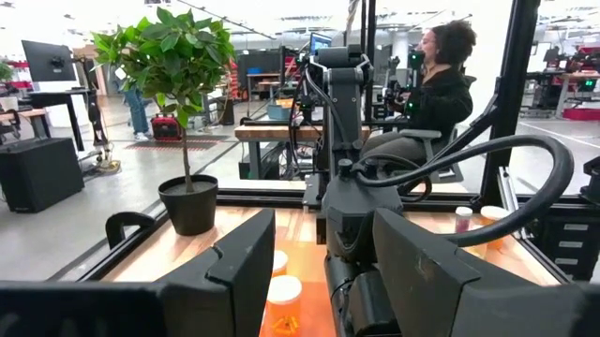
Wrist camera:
The surface at (34, 80) — depth, in centimetres? Leave out the unit.
=> 343
Which has the larger depth value, the surface at (52, 95) or the surface at (34, 15)?
=> surface at (34, 15)
Is the surface at (17, 278) in front of the surface at (134, 144), as seen from the camera?
=> yes
Ranking the surface at (408, 18) and the surface at (103, 181) by distance from the camera, which comes out farther?
=> surface at (408, 18)
how far is it the surface at (34, 80) to the surface at (103, 181)
I need it in centimetres. Leave out the unit.
=> 135
